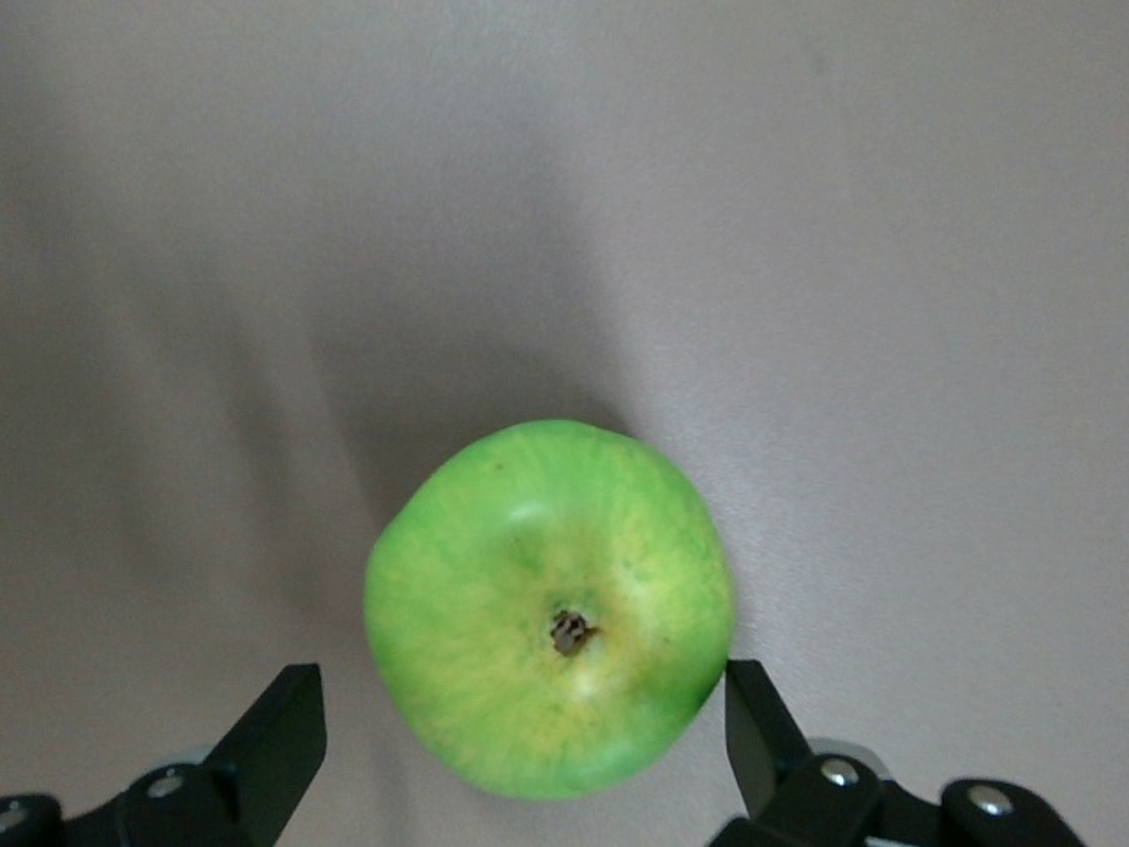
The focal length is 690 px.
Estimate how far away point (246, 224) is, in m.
0.185
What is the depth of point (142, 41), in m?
0.186
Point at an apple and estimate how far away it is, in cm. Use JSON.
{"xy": [551, 586], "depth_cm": 12.1}
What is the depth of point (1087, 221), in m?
0.184
